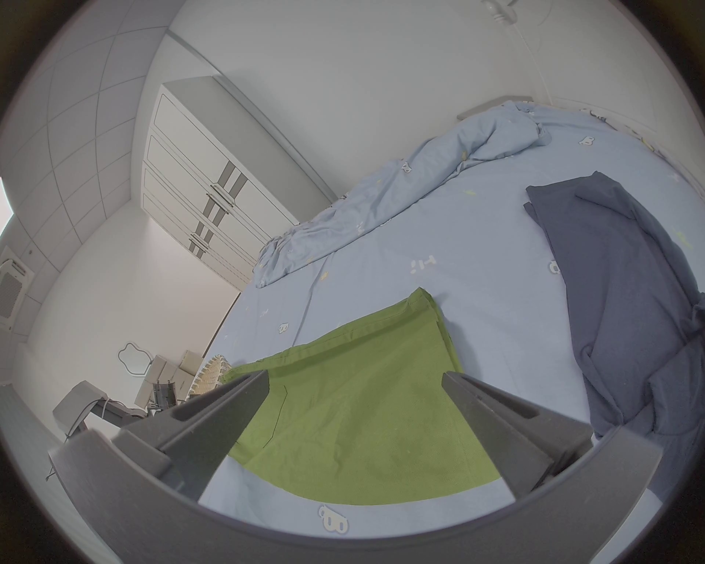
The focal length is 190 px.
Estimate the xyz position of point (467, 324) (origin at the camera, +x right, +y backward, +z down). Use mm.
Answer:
(146, -216, 54)

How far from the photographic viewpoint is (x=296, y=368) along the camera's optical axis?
12.84 inches

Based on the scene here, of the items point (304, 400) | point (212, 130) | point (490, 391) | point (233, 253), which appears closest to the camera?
point (490, 391)

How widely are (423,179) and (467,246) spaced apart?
29.5cm

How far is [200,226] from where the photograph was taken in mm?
1484

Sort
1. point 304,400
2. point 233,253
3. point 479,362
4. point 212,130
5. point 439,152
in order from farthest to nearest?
point 233,253
point 212,130
point 439,152
point 304,400
point 479,362

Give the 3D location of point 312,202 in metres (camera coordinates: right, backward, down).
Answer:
(-0.316, -1.441, -0.638)

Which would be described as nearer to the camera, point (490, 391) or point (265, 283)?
point (490, 391)

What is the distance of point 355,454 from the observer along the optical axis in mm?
162

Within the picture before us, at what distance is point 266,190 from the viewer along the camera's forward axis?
111.6 centimetres

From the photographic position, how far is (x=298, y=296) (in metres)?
0.584

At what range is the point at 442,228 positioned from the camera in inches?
14.18

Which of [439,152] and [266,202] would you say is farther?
[266,202]

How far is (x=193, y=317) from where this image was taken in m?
2.371

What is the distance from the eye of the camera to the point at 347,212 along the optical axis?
2.056ft

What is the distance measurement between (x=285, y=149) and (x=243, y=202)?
58.1cm

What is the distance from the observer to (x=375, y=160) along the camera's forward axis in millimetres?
1308

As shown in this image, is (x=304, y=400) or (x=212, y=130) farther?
(x=212, y=130)

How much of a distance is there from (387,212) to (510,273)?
38.3 cm

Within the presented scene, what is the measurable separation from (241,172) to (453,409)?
1468 mm

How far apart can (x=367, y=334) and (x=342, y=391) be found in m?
0.091

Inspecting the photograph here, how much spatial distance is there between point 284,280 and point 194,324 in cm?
278.2

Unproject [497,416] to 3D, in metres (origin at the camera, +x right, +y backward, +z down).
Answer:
(0.049, -0.046, 0.045)
